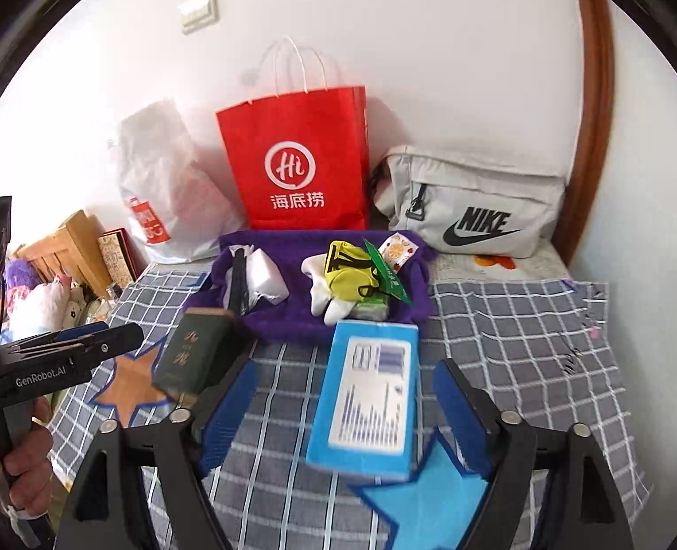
quick q: the point at (164, 241) farther from cam than the point at (346, 104)?
[A] Yes
[B] No
[A]
how far away is the point at (262, 400) from the camera in this shot
[A] 584 mm
[B] 288 mm
[B]
Between the point at (284, 103) and the point at (498, 122), which is nearer the lens?
[A] the point at (498, 122)
[B] the point at (284, 103)
[B]
Quick sanity check: the point at (470, 407) more than 130 mm out from the camera?
[A] No
[B] Yes
[A]
